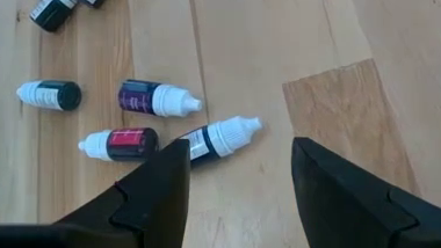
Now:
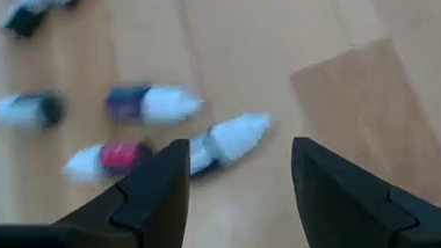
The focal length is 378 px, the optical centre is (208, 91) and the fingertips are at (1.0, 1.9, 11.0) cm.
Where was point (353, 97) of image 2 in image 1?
[336, 109]
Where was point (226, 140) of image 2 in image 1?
[221, 136]
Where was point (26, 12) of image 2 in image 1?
[55, 7]
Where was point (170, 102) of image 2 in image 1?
[176, 98]
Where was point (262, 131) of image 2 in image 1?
[253, 131]
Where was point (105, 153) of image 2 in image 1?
[114, 136]
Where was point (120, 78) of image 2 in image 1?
[134, 72]
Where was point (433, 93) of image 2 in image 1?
[406, 110]
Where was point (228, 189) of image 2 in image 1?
[220, 180]
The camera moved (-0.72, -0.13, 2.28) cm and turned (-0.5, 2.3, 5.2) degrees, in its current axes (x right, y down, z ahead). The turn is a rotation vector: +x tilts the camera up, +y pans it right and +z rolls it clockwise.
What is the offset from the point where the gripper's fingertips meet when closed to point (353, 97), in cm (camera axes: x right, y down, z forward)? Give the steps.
Match in image 1: (336, 109)
Lens distortion: small
Without the rotation = (336, 109) rotated by (0.5, -2.3, -5.2) degrees = (320, 95)
Disparity in x = 320 − 353 = -33 px
Pixels from centre = 320 − 208 = 112 px
Depth = (focal length × move right − pixels from centre × move ahead) / disparity = (378 × (-0.72) − 112 × 2.28) / (-33) = (-272.16 − 255.36) / (-33) = -527.52 / (-33) = 16.0 cm
Right of the camera = (x − centre x) × depth / focal length = (353 − 208) × 16.0 / 378 = 6.1 cm
Down from the camera = (y − centre y) × depth / focal length = (97 − 91) × 16.0 / 378 = 0.3 cm
Offset = (right, down, depth) − fingertips = (6.1, 0.3, 16.0) − (1.0, 1.9, 11.0) = (5.1, -1.6, 5.0) cm
Would closing now pinch that exact spot? no
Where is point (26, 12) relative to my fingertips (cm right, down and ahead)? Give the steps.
Match in image 1: (55, 7)
Lens distortion: small
Without the rotation = (55, 7) rotated by (0.5, -2.3, -5.2) degrees = (29, 17)
Disparity in y = 17 − 12 = 5 px, too small to triangulate
Estimated depth ≈ 23.7 cm
Right of the camera ≈ -11.6 cm
Down from the camera ≈ -5.1 cm
Offset = (right, down, depth) − fingertips = (-11.6, -5.1, 23.7) − (1.0, 1.9, 11.0) = (-12.6, -7.0, 12.7) cm
Would closing now pinch that exact spot? no
